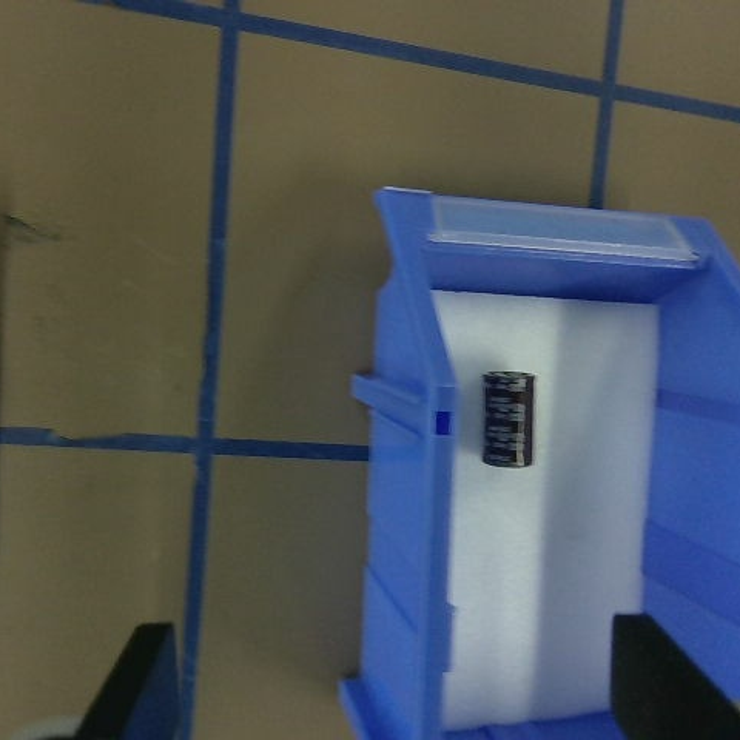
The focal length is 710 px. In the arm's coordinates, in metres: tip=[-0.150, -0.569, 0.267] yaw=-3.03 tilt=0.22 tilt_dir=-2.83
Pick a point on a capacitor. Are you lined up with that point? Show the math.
Capacitor: at (507, 420)
Where the gripper would land: (260, 450)
Error right in the image ≈ 0.145 m
Error up in the image ≈ 0.015 m
Image right, in the arm's axes = (cos(yaw), sin(yaw)) = (cos(-3.03), sin(-3.03)) = (-0.994, -0.111)
Image up, in the arm's axes = (-sin(yaw), cos(yaw)) = (0.111, -0.994)
Move = error right * image right + error up * image up = 0.145 * (-0.994, -0.111) + 0.015 * (0.111, -0.994) = (-0.142, -0.031) m
New position = tip + move = (-0.150, -0.569) + (-0.142, -0.031) = (-0.292, -0.600) m
Distance to move = sqrt((-0.142)^2 + (-0.031)^2) = 0.145 m
Lined up (within 0.02 m)? 0.145 >= 0.02, so no
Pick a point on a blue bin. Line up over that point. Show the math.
Blue bin: at (407, 511)
Where the gripper would land: (260, 450)
Error right in the image ≈ 0.063 m
Error up in the image ≈ -0.020 m
Image right, in the arm's axes = (cos(yaw), sin(yaw)) = (cos(-3.03), sin(-3.03)) = (-0.994, -0.111)
Image up, in the arm's axes = (-sin(yaw), cos(yaw)) = (0.111, -0.994)
Move = error right * image right + error up * image up = 0.063 * (-0.994, -0.111) + (-0.020) * (0.111, -0.994) = (-0.065, 0.013) m
New position = tip + move = (-0.150, -0.569) + (-0.065, 0.013) = (-0.215, -0.556) m
Distance to move = sqrt((-0.065)^2 + 0.013^2) = 0.066 m
Already lined up (within 0.02 m)? 0.066 >= 0.02, so no
